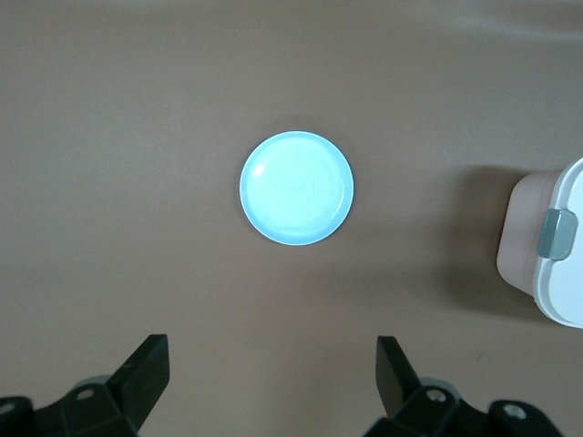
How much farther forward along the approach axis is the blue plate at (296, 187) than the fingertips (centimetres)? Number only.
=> 43.5
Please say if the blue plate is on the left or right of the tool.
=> right
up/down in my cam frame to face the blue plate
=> up
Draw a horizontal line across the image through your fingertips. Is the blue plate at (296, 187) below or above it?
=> above
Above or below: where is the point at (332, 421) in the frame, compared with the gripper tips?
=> below
